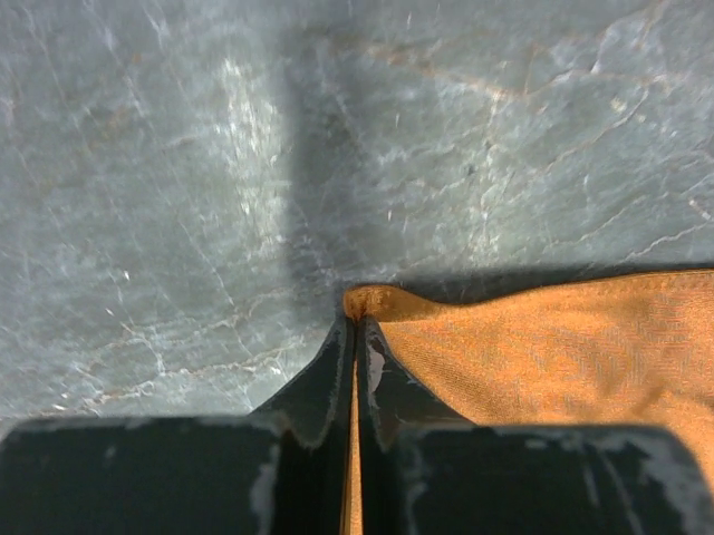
Input: How much distance lies between the point at [104, 86] and the point at [581, 55], point to point, in inches? Return JSON.
Output: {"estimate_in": 4.4}
Input: Depth comparison between the point at [104, 86] and the point at [457, 435]: which is farther? Return JSON.
Output: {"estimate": "point at [104, 86]"}
Input: how much deeper in the frame is the point at [240, 324] than the point at [581, 55]
In inches, please. Return JSON.
Output: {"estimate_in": 1.6}
Input: Range to the point at [697, 358], in inches? Return JSON.
Output: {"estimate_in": 6.3}
Input: For this image, determine the depth of the point at [21, 104]. In inches, please. Return JSON.
Output: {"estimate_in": 4.5}
